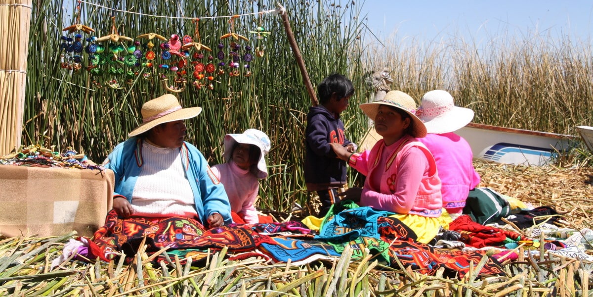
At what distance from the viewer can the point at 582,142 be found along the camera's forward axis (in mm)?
6621

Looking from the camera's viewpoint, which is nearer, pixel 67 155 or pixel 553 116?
pixel 67 155

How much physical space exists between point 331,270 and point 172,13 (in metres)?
2.40

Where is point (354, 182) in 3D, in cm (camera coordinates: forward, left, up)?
(457, -48, -29)

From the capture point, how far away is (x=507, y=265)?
2.68 metres

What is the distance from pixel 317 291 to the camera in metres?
2.19

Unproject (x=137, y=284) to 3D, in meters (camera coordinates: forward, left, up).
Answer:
(2.21, 0.64, -0.55)

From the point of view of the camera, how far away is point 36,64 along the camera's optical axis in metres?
3.44

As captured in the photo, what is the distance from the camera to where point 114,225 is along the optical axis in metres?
2.84

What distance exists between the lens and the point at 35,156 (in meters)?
2.82

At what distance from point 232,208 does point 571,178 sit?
3.94m

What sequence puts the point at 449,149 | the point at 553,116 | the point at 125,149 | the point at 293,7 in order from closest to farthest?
the point at 125,149 < the point at 449,149 < the point at 293,7 < the point at 553,116

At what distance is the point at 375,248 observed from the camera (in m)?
2.63

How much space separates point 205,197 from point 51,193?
837 mm

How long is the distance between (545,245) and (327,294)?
5.16ft

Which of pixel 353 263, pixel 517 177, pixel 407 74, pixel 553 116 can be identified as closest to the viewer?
pixel 353 263

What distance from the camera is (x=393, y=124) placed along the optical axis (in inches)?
130

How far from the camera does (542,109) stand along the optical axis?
26.7 feet

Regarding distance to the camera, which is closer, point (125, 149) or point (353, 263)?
point (353, 263)

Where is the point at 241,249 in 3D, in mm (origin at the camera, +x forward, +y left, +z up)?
(2598, 260, -474)

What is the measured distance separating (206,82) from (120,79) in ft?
1.96

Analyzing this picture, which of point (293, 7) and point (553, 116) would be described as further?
point (553, 116)

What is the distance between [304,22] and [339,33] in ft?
1.27
